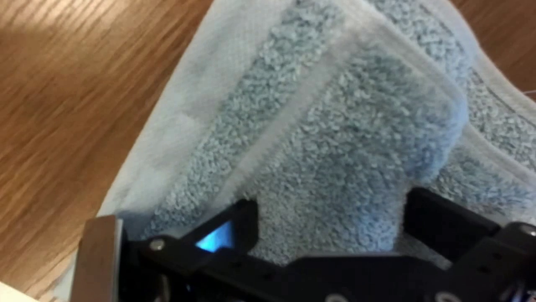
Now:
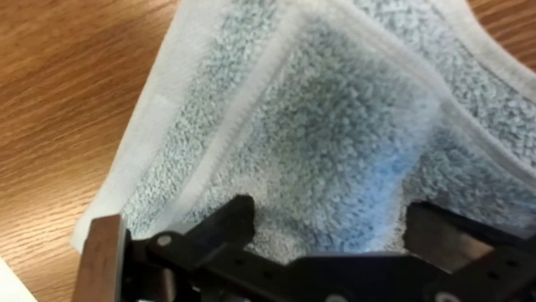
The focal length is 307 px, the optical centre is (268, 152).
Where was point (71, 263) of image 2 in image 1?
out of view
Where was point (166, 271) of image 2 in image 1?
on the gripper
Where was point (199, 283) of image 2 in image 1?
on the gripper
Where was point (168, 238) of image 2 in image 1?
on the gripper
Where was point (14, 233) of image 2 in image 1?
out of view
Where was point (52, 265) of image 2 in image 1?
out of view
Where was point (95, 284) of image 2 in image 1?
on the gripper
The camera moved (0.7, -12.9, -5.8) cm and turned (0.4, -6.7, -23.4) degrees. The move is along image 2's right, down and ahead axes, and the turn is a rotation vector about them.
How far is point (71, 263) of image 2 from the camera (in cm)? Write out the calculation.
Same point in image 1: out of view, so can't triangulate
Estimated depth: about 17.4 cm
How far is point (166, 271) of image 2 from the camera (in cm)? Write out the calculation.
Same point in image 1: it moves with the camera, so can't triangulate
Estimated depth: about 9.1 cm
